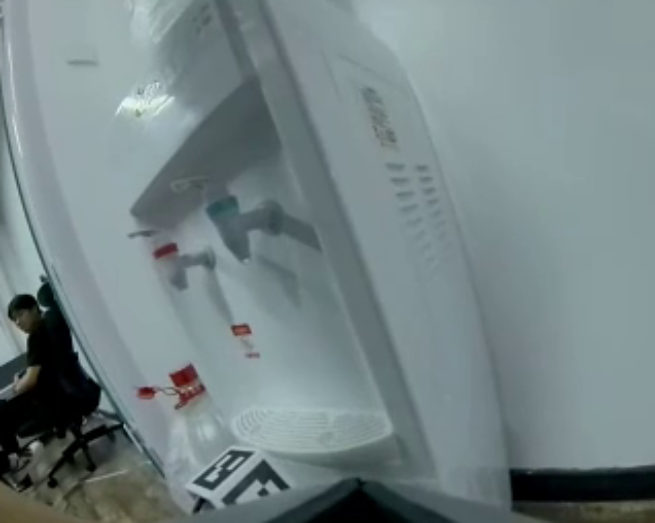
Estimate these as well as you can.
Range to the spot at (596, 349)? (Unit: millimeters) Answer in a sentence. Looking through the camera, the spot at (596, 349) is about 319 mm away.
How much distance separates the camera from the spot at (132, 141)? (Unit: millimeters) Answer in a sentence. The spot at (132, 141) has a depth from the camera of 296 mm.
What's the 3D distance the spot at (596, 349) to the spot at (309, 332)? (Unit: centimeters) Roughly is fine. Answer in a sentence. The spot at (309, 332) lies at a distance from the spot at (596, 349) of about 39 cm.
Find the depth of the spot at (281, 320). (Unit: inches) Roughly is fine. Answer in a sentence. Along the camera's viewing axis, the spot at (281, 320) is 11 in out.
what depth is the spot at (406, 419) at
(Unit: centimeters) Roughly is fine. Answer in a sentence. The estimated depth of the spot at (406, 419) from the camera is 22 cm.
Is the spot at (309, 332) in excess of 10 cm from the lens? yep
